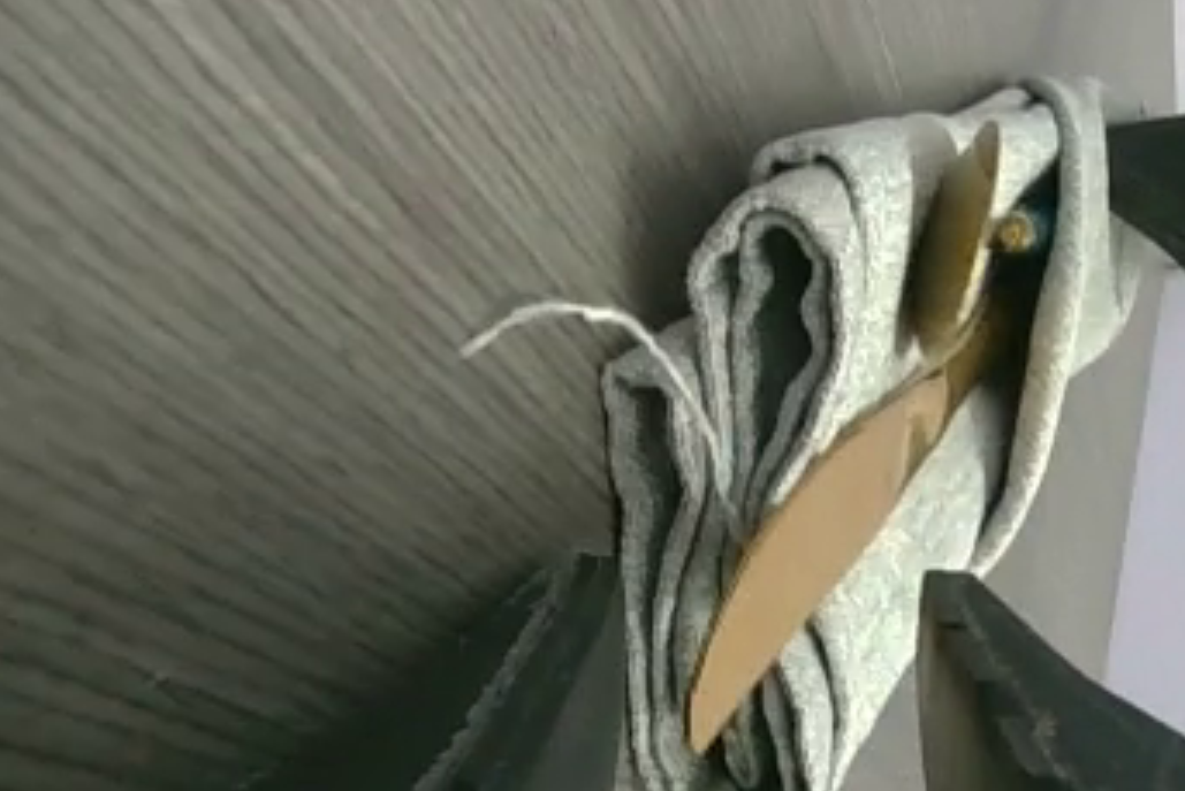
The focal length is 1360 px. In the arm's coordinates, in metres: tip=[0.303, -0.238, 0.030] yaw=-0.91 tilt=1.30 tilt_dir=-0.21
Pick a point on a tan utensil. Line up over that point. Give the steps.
Tan utensil: pixel (848, 492)
Going straight down, the gripper lands at: (724, 600)
Error right in the image ≈ 0.033 m
Error up in the image ≈ 0.005 m
Image right, in the arm's axes = (cos(yaw), sin(yaw)) = (cos(-0.91), sin(-0.91)) = (0.614, -0.790)
Image up, in the arm's axes = (-sin(yaw), cos(yaw)) = (0.790, 0.614)
Move = error right × image right + error up × image up = 0.033 × (0.614, -0.790) + 0.005 × (0.790, 0.614) = (0.024, -0.023) m
Goal = tip + move = (0.303, -0.238) + (0.024, -0.023) = (0.327, -0.261) m
Distance to move = √(0.024² + (-0.023)²) = 0.033 m
Lined up before the move (within 0.02 m)? 0.033 ≥ 0.02, so no
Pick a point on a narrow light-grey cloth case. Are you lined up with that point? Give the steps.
Narrow light-grey cloth case: pixel (796, 343)
Going straight down, the gripper lands at: (724, 600)
Error right in the image ≈ 0.028 m
Error up in the image ≈ 0.025 m
Image right, in the arm's axes = (cos(yaw), sin(yaw)) = (cos(-0.91), sin(-0.91)) = (0.614, -0.790)
Image up, in the arm's axes = (-sin(yaw), cos(yaw)) = (0.790, 0.614)
Move = error right × image right + error up × image up = 0.028 × (0.614, -0.790) + 0.025 × (0.790, 0.614) = (0.037, -0.007) m
Goal = tip + move = (0.303, -0.238) + (0.037, -0.007) = (0.340, -0.245) m
Distance to move = √(0.037² + (-0.007)²) = 0.038 m
Lined up (within 0.02 m)? 0.038 ≥ 0.02, so no
